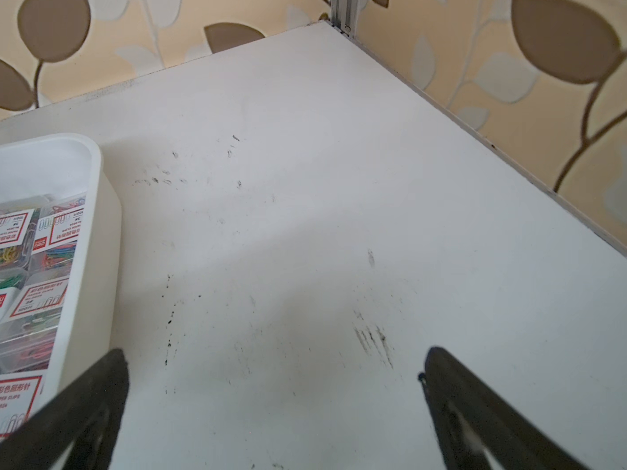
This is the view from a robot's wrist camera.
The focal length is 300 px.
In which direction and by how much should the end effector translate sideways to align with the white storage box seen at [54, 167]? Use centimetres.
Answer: left: 20.8 centimetres
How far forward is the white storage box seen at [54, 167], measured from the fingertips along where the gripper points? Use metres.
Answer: ~0.199 metres
